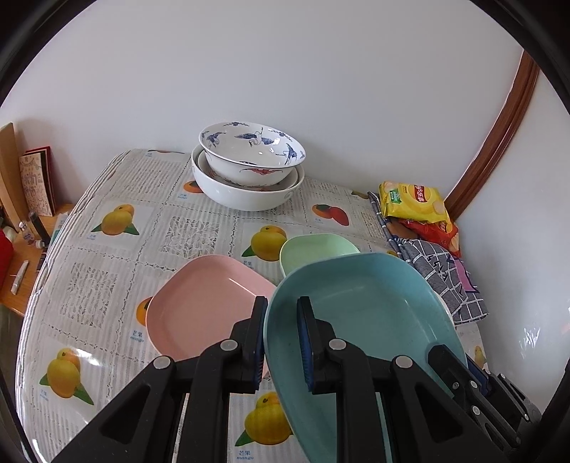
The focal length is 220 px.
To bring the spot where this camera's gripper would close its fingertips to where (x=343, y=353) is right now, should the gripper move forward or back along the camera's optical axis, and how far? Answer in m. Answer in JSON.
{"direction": "back", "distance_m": 0.058}

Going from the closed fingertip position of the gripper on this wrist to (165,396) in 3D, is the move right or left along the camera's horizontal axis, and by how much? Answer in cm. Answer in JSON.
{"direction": "left", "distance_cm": 3.6}

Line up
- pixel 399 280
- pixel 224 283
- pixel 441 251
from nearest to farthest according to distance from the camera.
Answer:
pixel 399 280 < pixel 224 283 < pixel 441 251

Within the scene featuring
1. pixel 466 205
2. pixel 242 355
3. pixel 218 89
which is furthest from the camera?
pixel 466 205

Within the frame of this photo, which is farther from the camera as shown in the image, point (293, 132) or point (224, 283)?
point (293, 132)

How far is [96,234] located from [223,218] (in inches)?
8.31

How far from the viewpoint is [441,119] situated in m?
0.390

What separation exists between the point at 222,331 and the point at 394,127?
0.550 m

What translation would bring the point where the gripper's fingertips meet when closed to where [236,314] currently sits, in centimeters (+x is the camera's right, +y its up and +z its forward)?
(-5.2, -4.2, 11.1)

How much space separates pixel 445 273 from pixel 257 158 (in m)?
0.477

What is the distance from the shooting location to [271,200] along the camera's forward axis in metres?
0.323

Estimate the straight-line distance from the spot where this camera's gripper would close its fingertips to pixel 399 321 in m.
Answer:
0.092

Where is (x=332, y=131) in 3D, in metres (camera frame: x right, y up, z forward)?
(0.114, 0.260, 0.434)

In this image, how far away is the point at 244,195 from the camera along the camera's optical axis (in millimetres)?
297

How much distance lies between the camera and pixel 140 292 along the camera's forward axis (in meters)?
0.223

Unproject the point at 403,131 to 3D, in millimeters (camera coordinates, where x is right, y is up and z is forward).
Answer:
(303, 291, 429)

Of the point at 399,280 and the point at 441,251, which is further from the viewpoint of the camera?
the point at 441,251

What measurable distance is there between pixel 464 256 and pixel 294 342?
750mm

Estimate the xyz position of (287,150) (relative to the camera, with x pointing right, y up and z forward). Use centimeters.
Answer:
(1.1, 18.3, 38.6)

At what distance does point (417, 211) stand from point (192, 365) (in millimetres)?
520

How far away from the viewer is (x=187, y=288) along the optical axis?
0.774ft

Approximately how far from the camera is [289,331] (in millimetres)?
116

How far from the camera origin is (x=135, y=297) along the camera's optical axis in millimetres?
217

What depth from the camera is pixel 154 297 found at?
20.0 cm

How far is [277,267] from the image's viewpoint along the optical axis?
12.25 inches

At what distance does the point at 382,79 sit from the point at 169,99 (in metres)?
0.455

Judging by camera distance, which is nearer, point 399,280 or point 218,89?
point 399,280
